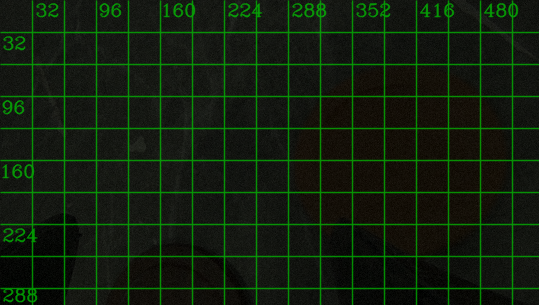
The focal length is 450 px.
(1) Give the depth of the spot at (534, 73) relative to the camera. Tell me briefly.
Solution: The depth of the spot at (534, 73) is 20.3 centimeters.
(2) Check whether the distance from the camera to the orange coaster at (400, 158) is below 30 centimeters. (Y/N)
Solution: Y
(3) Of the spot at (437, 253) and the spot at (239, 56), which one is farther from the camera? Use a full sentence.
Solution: Of the two, the spot at (239, 56) and the spot at (437, 253), the farther is the spot at (239, 56).
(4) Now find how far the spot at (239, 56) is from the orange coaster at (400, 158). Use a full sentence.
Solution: Going straight from the orange coaster at (400, 158) to the spot at (239, 56) covers 11.0 centimeters.
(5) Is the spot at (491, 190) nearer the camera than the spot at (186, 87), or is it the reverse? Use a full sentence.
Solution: Of the spot at (186, 87) and the spot at (491, 190), the one nearer the lens is the spot at (491, 190).
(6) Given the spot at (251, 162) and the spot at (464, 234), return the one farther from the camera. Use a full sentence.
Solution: Of the pair the spot at (251, 162) and the spot at (464, 234), the one farther out is the spot at (251, 162).
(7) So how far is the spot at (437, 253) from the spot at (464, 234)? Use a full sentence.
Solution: The distance of the spot at (437, 253) from the spot at (464, 234) is about 1.4 centimeters.
